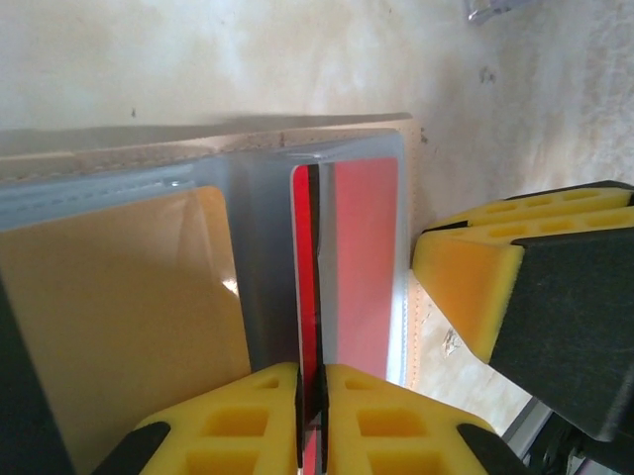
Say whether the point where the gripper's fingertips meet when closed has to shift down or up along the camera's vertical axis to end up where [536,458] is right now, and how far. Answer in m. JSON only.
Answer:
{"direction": "down", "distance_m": 0.144}

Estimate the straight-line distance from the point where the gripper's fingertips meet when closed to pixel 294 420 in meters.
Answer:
0.028

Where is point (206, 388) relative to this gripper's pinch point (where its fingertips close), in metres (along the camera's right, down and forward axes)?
(-0.023, -0.002, -0.010)

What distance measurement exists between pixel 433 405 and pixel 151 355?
0.177 feet

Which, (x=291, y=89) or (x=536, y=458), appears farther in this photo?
(x=536, y=458)

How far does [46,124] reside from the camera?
0.209ft

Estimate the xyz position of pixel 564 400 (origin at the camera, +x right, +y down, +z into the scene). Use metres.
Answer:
(0.067, 0.042, 0.101)

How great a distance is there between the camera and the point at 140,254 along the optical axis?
2.84 inches

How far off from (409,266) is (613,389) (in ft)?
0.215

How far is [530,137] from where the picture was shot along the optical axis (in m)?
0.196

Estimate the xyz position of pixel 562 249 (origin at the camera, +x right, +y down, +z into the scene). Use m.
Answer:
(0.060, 0.002, 0.092)

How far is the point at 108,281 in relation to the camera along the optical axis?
0.069 meters

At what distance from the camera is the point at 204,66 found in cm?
8.0

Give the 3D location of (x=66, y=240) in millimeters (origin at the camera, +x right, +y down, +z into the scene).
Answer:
(-40, 0, 63)

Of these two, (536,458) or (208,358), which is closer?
(208,358)

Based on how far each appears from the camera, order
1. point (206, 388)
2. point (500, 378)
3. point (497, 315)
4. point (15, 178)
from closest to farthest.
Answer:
point (15, 178) → point (206, 388) → point (497, 315) → point (500, 378)

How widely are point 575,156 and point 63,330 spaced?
0.290 meters

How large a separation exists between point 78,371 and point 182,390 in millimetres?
21

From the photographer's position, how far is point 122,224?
69 millimetres

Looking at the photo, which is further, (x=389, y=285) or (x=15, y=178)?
(x=389, y=285)

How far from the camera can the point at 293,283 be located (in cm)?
9.9

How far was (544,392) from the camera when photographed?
0.103 m

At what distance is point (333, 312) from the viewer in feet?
0.323

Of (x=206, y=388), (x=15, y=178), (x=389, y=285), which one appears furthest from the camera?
(x=389, y=285)

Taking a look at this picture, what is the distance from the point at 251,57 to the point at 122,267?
53 millimetres

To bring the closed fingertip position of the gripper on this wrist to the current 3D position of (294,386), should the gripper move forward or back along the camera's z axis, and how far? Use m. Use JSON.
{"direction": "back", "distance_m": 0.017}
